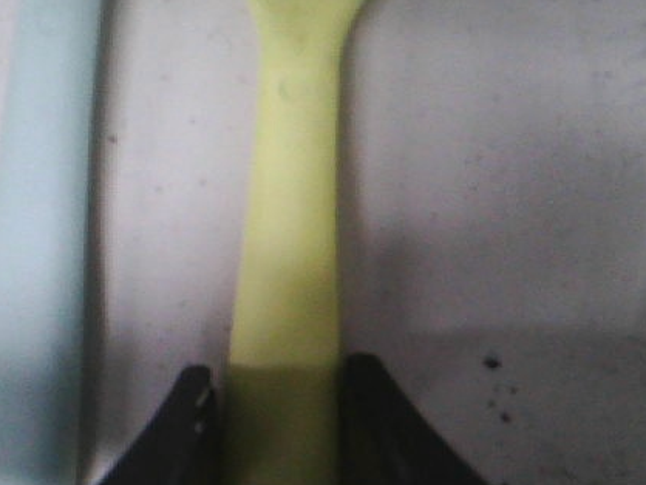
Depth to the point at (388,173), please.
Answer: The camera is 123 mm from the point at (388,173).
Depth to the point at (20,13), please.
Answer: The camera is 113 mm from the point at (20,13).
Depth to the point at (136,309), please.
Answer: The camera is 125 mm from the point at (136,309).
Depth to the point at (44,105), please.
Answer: The camera is 113 mm from the point at (44,105).
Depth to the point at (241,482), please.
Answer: The camera is 88 mm from the point at (241,482).
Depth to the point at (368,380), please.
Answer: The camera is 106 mm from the point at (368,380).
